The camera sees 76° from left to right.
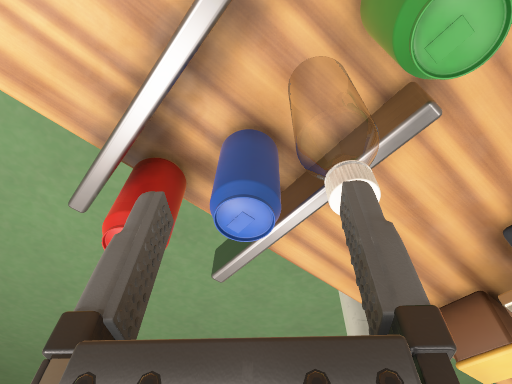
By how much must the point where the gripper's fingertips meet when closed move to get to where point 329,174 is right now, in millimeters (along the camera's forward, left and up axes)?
(71, -47, 15)

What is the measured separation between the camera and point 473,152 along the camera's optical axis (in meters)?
0.375

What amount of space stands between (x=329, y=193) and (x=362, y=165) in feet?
0.086

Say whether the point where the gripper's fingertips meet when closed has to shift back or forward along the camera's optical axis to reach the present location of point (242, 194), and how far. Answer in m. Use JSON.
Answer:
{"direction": "forward", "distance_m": 0.142}

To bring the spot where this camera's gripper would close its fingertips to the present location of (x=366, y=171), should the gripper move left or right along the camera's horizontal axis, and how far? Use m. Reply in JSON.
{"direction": "right", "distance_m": 0.065}

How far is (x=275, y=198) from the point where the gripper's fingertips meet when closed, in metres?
0.156

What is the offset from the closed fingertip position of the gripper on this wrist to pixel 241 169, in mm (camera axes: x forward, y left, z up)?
(160, 12, 24)

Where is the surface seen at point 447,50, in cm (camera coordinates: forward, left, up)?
(19.5, -11.5, 8.5)

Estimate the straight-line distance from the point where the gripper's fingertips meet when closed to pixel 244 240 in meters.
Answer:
0.178

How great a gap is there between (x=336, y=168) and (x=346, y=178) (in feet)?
0.045

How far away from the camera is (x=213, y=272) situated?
447 mm

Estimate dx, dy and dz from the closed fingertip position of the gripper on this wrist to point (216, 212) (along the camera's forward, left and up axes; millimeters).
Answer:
(154, 34, -14)

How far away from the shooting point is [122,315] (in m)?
0.089

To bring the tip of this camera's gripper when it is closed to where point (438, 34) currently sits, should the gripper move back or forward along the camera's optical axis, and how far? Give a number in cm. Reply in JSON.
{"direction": "forward", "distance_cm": 6.1}

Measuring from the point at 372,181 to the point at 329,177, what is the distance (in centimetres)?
2.6

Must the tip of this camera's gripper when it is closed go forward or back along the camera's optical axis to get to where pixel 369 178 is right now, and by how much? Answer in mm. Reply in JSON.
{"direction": "forward", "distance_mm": 53}

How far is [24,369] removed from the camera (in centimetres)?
264.0

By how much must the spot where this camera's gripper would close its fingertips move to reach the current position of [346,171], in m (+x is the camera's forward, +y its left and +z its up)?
(0.058, -0.054, 0.016)

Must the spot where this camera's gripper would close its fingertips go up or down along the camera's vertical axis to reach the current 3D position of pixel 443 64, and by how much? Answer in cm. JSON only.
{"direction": "up", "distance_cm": 8.3}

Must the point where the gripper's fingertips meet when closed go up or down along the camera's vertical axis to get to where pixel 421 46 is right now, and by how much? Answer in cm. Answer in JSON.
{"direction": "up", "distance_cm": 9.2}
